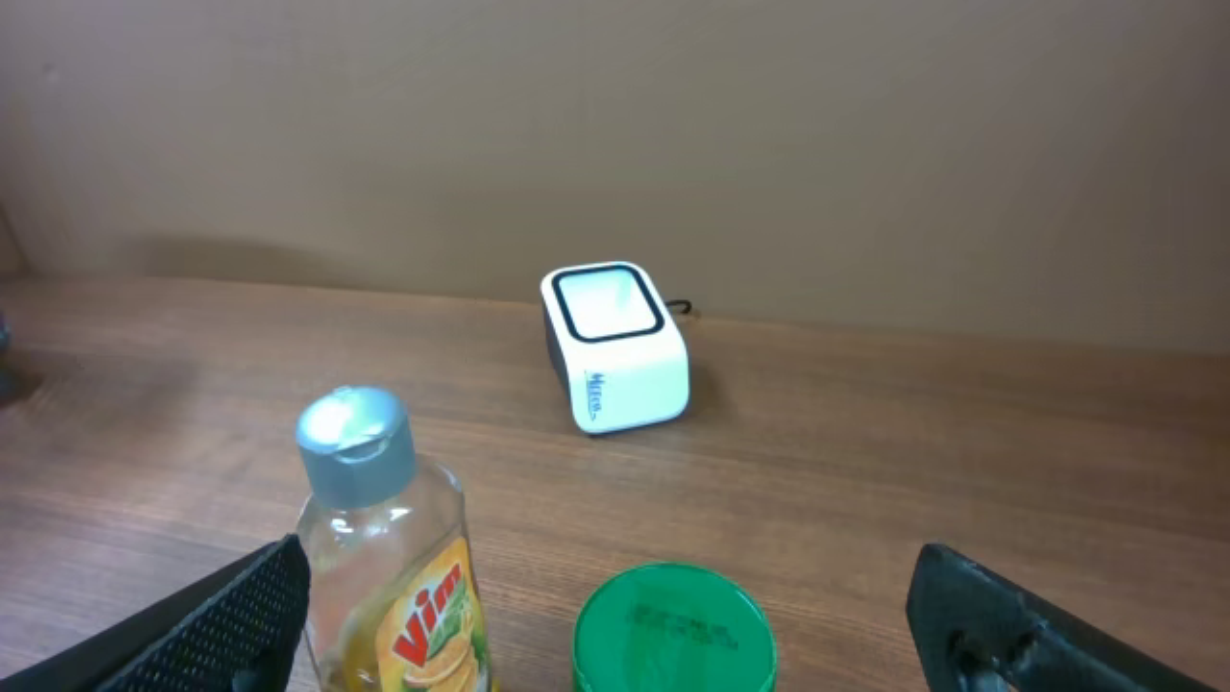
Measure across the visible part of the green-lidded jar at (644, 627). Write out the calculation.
True span ≈ 6.3 cm
Endpoints: (577, 627), (769, 627)
Span in the image = 769 - 577 = 192 px
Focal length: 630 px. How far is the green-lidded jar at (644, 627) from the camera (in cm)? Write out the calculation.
Depth = focal length × true span / span in the image = 630 × 6.3 / 192 = 20.7 cm
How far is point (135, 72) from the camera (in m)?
0.69
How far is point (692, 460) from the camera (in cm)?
42.4
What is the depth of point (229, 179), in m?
0.72
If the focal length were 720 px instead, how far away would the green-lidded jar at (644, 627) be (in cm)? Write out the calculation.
Depth = focal length × true span / span in the image = 720 × 6.3 / 192 = 23.6 cm
